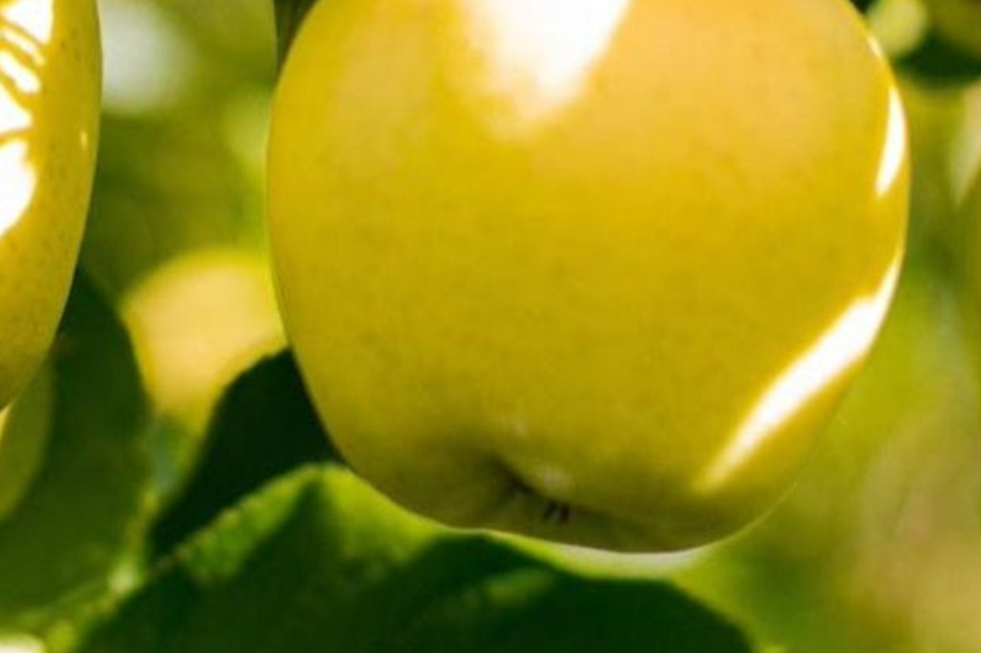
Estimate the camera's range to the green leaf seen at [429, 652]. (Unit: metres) 0.560 metres
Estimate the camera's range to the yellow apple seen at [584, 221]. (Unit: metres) 0.427 metres
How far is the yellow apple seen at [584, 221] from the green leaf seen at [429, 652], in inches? 5.9 inches
